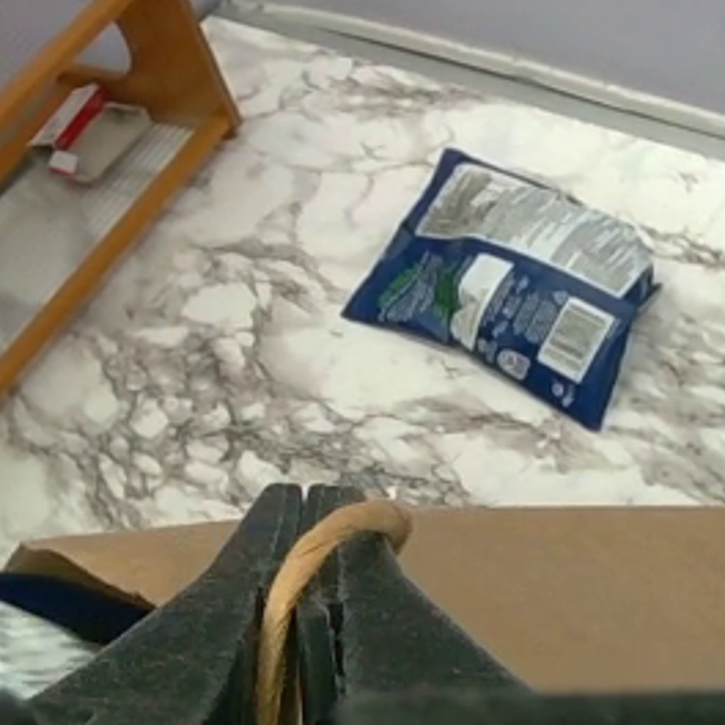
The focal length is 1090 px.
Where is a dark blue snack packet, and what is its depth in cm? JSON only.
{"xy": [506, 270], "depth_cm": 61.6}
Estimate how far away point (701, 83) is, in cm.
70.7
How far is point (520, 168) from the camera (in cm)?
73.0
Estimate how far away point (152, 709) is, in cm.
7.4
